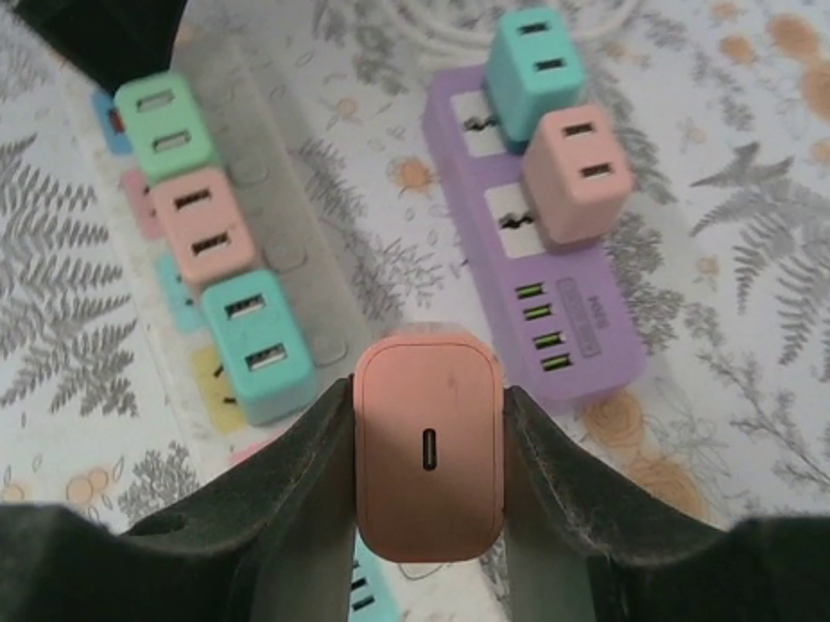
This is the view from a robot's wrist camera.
In terms of distance to the camera, between the purple power strip and the teal plug at (262,348) the larger belongs to the purple power strip.
The distance from the camera to the pink plug at (576,171) is 0.254 m.
The pink plug at (576,171) is roughly 0.041 m across.
